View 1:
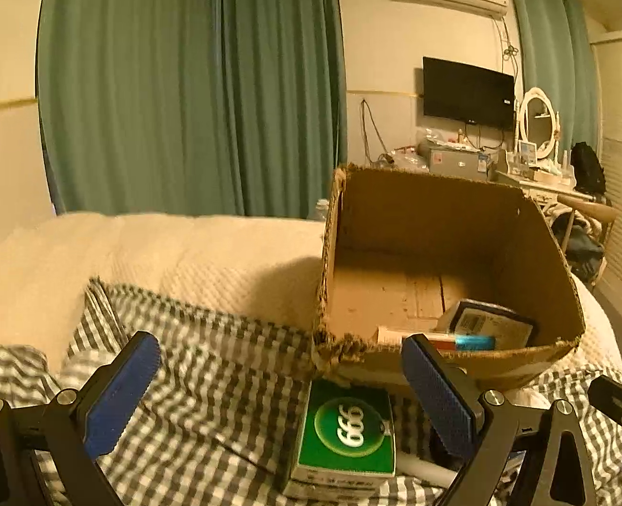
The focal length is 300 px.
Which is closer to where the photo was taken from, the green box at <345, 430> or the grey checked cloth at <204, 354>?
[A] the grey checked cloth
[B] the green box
[B]
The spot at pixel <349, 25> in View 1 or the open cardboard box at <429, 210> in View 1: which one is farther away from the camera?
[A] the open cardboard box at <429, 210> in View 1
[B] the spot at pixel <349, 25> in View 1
[B]
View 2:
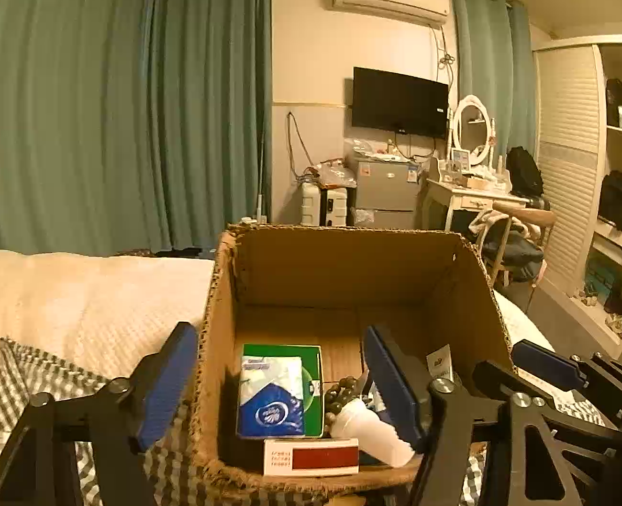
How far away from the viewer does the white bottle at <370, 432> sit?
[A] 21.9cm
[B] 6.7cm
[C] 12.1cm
[A]
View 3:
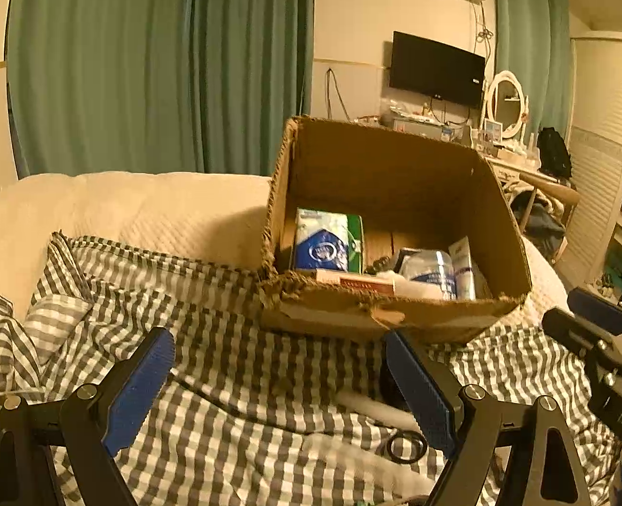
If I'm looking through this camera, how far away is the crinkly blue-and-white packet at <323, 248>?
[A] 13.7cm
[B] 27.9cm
[B]
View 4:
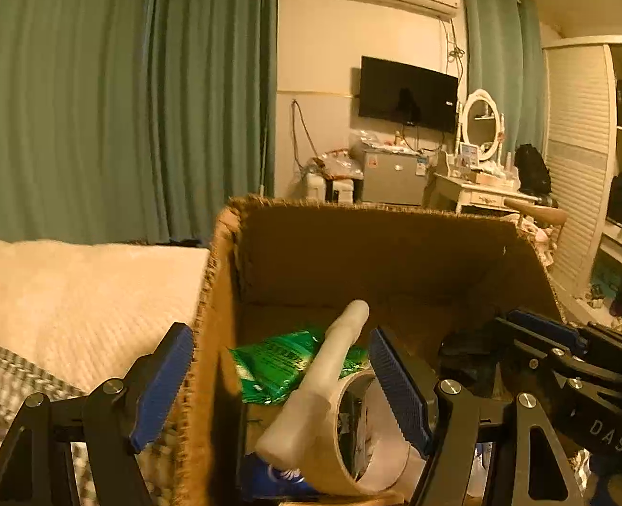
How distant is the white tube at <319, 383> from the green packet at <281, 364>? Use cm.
3.3cm
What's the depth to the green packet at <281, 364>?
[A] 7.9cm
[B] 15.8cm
[B]
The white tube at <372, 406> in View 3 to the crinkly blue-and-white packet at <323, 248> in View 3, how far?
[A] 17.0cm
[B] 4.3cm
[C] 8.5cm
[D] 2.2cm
[A]
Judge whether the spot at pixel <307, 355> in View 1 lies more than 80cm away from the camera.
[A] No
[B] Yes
[A]
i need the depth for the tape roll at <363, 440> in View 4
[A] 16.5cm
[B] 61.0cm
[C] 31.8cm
[A]
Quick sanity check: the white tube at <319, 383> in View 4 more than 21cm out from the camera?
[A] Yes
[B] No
[B]
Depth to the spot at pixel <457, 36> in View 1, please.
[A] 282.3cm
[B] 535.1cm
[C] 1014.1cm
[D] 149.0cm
[D]
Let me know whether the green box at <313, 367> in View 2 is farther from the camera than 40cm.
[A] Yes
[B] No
[B]
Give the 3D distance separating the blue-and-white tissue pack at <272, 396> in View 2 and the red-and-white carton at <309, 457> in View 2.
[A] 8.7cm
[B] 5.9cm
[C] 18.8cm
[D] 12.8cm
[B]
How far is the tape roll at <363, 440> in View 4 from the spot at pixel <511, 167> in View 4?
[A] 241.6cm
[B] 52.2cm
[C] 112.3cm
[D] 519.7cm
[A]
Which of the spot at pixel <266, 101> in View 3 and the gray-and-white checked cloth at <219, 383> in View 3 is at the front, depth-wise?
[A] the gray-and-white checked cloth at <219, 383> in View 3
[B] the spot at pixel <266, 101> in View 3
[A]
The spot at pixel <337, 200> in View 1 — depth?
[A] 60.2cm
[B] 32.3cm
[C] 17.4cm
[B]
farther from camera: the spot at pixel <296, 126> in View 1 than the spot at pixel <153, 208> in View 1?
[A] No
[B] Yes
[B]
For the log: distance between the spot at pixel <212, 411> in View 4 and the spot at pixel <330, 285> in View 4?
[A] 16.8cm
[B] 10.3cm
[A]
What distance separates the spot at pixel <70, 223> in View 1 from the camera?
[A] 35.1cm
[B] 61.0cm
[B]
